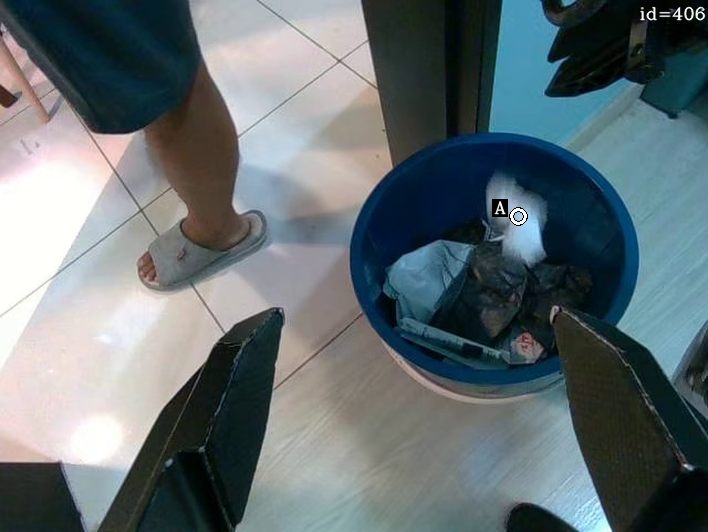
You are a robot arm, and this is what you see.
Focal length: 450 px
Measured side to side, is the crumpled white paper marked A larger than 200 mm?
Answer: no
